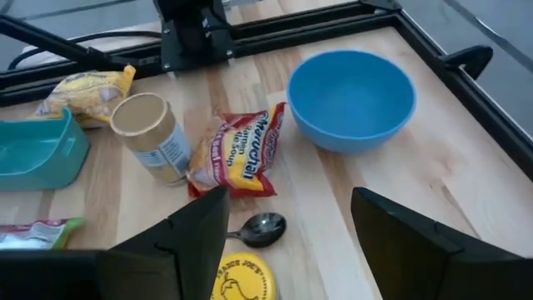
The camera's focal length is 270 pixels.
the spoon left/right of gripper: Left
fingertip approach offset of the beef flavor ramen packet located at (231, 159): 0.19 m
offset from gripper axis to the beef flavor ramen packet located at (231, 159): Left: 0.05 m, down: 0.06 m
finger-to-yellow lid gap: 0.10 m
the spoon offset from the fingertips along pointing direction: 0.15 m
